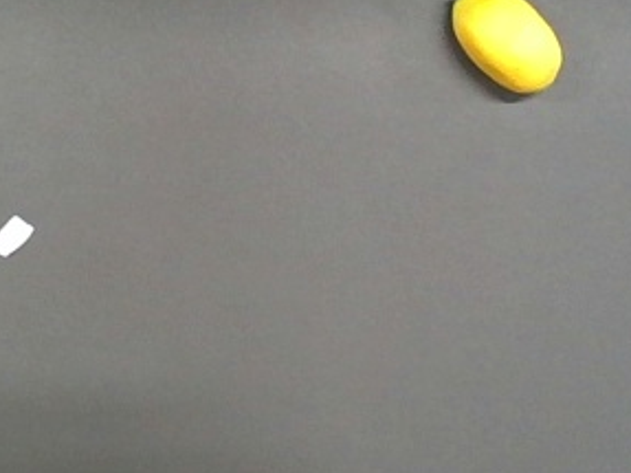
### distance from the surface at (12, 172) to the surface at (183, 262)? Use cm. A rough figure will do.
approx. 13 cm

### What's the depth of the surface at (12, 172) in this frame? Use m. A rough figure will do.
approx. 0.57 m

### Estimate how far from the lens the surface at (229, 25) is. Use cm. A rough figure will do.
approx. 57 cm

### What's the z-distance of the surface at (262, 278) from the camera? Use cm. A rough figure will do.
approx. 59 cm

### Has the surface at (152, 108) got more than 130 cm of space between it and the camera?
nope

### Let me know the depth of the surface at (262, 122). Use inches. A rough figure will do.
approx. 23 in

